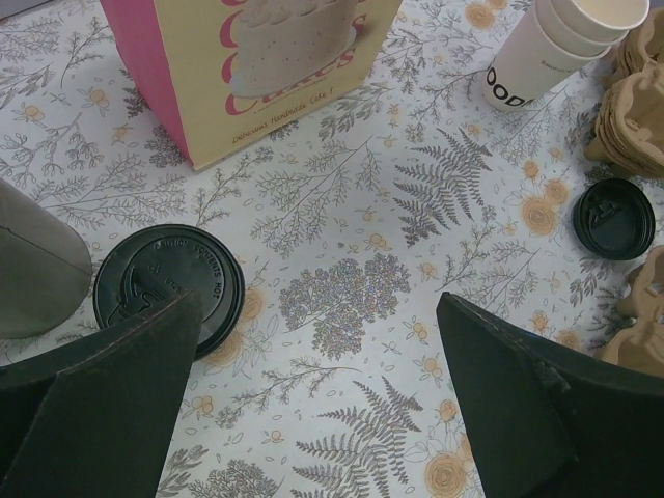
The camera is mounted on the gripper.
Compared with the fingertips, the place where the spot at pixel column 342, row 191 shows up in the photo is higher.
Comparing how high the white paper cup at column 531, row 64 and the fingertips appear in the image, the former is higher.
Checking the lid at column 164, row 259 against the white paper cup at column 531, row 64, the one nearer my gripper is the lid.
